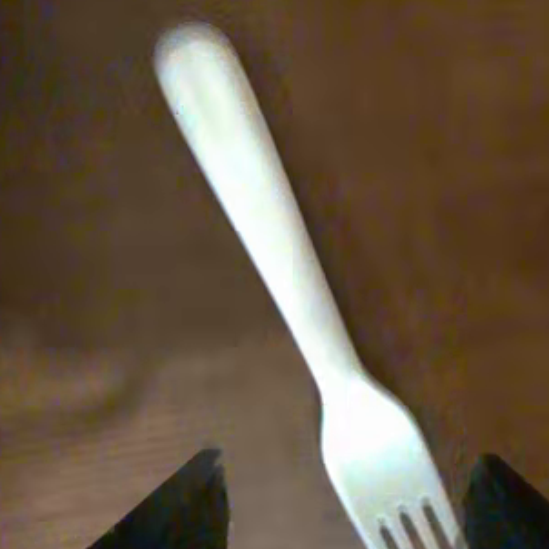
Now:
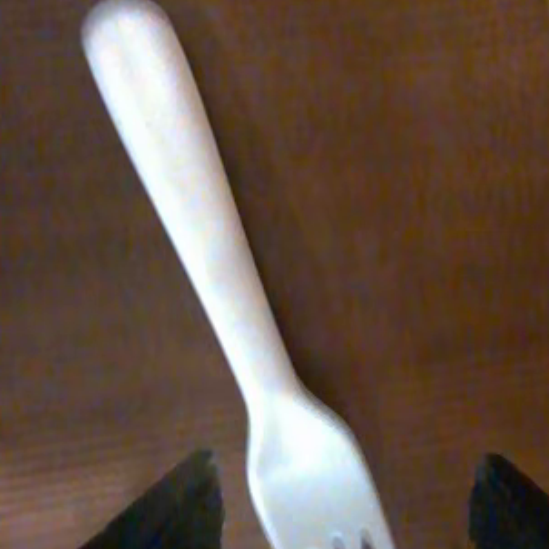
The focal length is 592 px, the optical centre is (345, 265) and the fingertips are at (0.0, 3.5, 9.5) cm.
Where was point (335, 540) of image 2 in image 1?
[400, 506]
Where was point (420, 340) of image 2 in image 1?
[470, 322]
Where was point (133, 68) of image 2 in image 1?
[202, 92]
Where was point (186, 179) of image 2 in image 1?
[254, 192]
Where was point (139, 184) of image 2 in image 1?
[213, 198]
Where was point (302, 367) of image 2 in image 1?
[365, 355]
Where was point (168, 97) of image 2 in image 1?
[233, 117]
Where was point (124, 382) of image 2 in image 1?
[220, 365]
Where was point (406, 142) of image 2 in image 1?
[455, 140]
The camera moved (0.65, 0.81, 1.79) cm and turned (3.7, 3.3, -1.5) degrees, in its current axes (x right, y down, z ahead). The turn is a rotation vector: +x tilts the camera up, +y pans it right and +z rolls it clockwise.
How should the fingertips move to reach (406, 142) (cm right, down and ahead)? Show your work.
Match in image 1: (455, 140)
Lens distortion: small
With the camera's turn undone = (455, 140) rotated by (-3.7, -3.3, 1.5) degrees = (422, 183)
Shift in y = 183 - 142 = 41 px
Pixels from centre = 183 - 265 = -82 px
Depth = (focal length · move down - pixels from centre · move ahead) / shift = (592 · 0.81 - (-82) · 1.79) / 41 = (479.52 - (-146.78)) / 41 = 626.3 / 41 = 15.3 cm
Right of the camera = (x - centre x) · depth / focal length = (406 - 345) · 15.3 / 592 = 1.6 cm
Down from the camera = (y - centre y) · depth / focal length = (142 - 265) · 15.3 / 592 = -3.2 cm
From the fingertips = (right, down, depth) - fingertips = (1.6, -3.2, 15.3) - (0.0, 3.5, 9.5) = (1.6, -6.7, 5.8) cm
Between the fingers? no
